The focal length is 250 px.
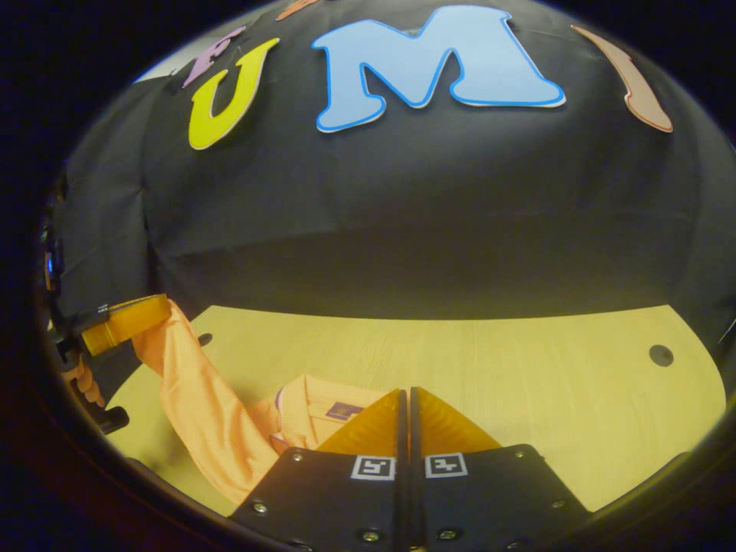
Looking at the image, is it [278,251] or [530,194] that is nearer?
[530,194]

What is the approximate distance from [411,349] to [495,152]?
32.6cm

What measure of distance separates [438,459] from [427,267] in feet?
1.014

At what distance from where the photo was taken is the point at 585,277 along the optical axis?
25.6 cm

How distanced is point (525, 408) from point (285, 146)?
0.539m

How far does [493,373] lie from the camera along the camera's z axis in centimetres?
25.0

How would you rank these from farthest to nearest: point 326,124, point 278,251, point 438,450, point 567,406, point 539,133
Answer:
point 278,251, point 326,124, point 539,133, point 567,406, point 438,450

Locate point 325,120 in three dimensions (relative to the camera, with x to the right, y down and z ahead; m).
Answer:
(-0.078, -0.273, 0.308)

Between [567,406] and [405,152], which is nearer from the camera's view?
[567,406]

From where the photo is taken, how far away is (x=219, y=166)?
16.06 inches

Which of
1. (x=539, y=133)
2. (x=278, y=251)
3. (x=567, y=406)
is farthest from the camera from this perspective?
(x=278, y=251)

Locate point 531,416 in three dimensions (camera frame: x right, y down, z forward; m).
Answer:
(0.164, 0.170, 0.174)

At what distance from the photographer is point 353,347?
0.362 metres

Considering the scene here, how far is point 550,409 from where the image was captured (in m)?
0.170

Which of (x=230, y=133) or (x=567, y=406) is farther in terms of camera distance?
(x=230, y=133)

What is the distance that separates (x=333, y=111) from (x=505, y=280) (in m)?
0.394

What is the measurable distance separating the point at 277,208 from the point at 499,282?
38.6 centimetres

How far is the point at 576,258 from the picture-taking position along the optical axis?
0.828 feet

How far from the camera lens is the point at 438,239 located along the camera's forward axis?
322 millimetres

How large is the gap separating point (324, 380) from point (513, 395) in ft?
0.779

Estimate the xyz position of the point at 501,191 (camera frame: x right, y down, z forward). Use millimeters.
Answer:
(163, -125, 260)

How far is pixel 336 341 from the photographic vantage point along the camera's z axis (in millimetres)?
385

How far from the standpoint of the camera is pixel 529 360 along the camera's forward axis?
0.248 m
